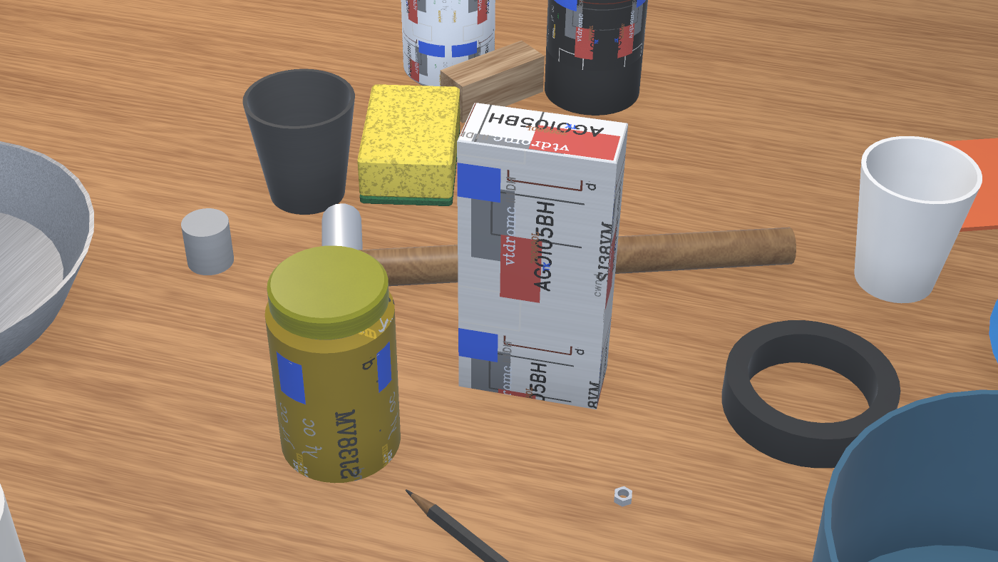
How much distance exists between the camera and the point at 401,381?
845mm

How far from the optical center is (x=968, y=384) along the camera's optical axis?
850 millimetres

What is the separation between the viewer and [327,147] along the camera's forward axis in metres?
0.935

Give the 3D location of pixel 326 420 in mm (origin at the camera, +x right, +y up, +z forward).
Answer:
(-92, -75, 741)

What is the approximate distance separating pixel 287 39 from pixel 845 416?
0.583 m

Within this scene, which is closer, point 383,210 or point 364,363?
point 364,363

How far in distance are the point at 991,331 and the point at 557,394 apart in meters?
0.279

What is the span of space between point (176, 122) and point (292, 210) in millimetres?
155

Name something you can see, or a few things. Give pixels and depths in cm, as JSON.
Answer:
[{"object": "box", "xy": [537, 252], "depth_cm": 76.1}, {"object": "jar", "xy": [333, 363], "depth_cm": 71.4}]

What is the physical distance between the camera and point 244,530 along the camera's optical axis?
0.753m

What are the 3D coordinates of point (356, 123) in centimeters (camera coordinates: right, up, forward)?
(-11.0, 12.2, 106.4)

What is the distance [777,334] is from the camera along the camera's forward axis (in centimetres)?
84.7

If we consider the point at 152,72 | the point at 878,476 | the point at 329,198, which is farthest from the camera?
the point at 152,72

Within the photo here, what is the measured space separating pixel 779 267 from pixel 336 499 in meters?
0.350

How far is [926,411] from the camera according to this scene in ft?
2.220

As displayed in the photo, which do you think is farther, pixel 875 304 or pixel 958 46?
pixel 958 46

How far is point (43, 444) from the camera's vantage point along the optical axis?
2.625ft

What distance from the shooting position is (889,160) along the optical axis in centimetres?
90.4
